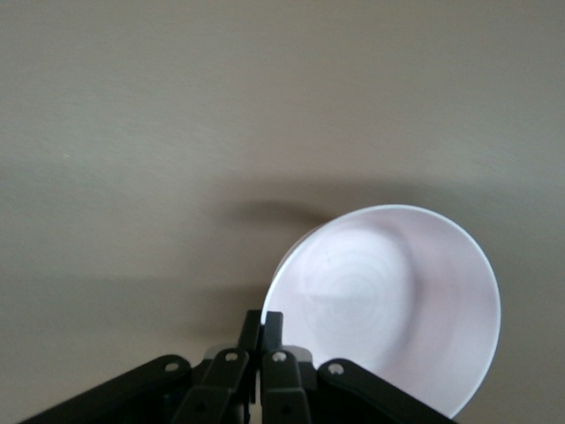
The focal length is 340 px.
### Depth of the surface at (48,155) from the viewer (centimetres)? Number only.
21.0

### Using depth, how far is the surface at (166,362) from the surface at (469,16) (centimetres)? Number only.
26.2

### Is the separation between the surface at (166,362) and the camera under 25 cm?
Yes.

